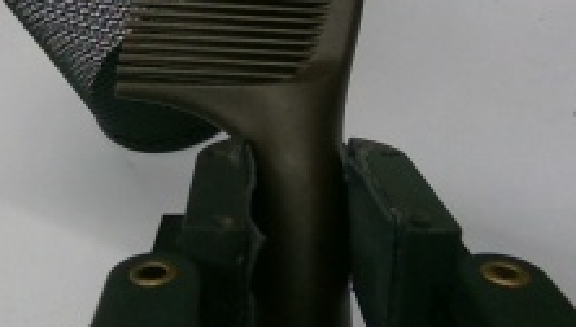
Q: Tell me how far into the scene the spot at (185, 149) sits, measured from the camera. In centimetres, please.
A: ~24.4 centimetres.
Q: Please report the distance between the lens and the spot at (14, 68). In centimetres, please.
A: ~29.6 centimetres.
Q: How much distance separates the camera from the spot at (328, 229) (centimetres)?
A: ~9.3 centimetres.
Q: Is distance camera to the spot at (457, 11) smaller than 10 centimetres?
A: No.
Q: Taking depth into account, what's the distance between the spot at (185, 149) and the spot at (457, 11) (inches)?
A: ~5.4 inches.
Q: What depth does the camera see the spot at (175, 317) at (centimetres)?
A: ~6.1 centimetres.
